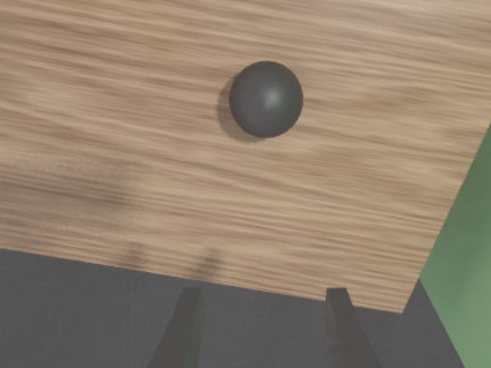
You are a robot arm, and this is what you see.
| left or right from the jaws to the surface at (325, 49) | right |
| the ball in-plane fingertip correction | right by 0.0 cm, up by 4.2 cm |
| the surface at (325, 49) vertical alignment error from the tool axis, hand camera | up by 6.3 cm |
